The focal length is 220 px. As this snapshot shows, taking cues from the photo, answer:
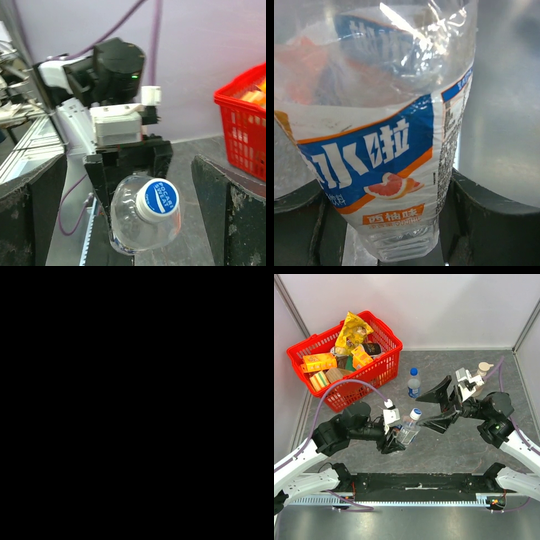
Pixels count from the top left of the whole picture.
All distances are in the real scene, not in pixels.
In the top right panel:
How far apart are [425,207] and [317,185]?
1.96 inches

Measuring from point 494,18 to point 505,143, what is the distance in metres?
0.327

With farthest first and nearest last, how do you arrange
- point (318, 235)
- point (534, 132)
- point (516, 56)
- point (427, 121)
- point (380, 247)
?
point (516, 56) → point (534, 132) → point (380, 247) → point (318, 235) → point (427, 121)

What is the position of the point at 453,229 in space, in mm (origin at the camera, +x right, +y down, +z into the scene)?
(21, 44, 98)

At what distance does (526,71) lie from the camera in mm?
533

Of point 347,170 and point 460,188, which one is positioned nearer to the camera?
point 347,170

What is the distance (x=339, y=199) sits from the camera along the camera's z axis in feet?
0.242

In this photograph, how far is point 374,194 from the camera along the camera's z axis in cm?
7.2

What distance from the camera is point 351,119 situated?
0.173 feet

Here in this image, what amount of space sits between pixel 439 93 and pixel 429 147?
0.016 m

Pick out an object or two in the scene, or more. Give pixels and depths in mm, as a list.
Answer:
- bottle (376, 138): 56 mm

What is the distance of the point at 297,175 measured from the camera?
0.347m

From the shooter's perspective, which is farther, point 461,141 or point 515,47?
point 515,47

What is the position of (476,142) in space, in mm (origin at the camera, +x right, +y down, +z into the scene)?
(140, 20, 448)

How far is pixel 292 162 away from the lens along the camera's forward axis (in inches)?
13.79

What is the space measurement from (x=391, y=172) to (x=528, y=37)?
647 millimetres

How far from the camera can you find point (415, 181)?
71 millimetres

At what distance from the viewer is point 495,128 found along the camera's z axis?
46.8 cm
